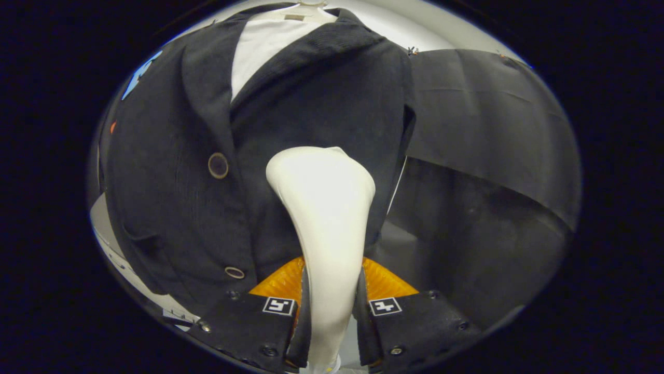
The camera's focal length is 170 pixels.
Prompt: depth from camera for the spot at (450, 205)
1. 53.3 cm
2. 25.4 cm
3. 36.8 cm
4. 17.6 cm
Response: 1

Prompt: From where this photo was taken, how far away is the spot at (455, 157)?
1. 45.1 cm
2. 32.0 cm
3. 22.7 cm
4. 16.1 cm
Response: 1

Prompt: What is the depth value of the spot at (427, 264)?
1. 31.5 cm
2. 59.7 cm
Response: 2

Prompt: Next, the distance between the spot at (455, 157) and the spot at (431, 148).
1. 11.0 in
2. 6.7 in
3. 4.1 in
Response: 3

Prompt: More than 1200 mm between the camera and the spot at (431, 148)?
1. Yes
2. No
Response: 2

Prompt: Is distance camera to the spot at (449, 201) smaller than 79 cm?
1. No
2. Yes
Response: 2

